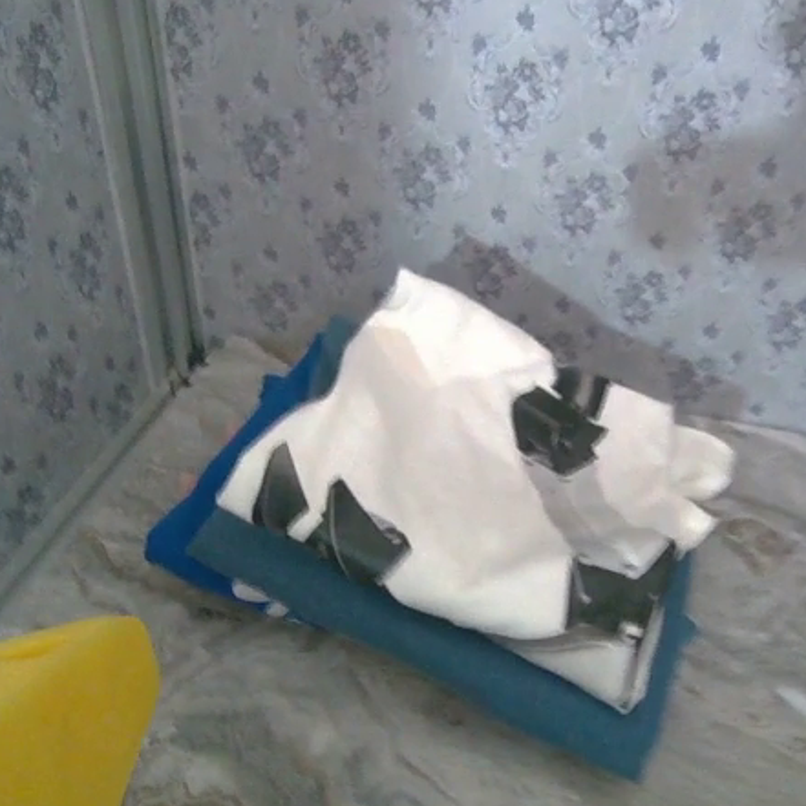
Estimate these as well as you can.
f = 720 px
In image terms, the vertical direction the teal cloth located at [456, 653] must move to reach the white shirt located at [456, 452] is up.
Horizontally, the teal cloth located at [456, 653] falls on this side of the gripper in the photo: left
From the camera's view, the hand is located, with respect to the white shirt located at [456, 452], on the right.
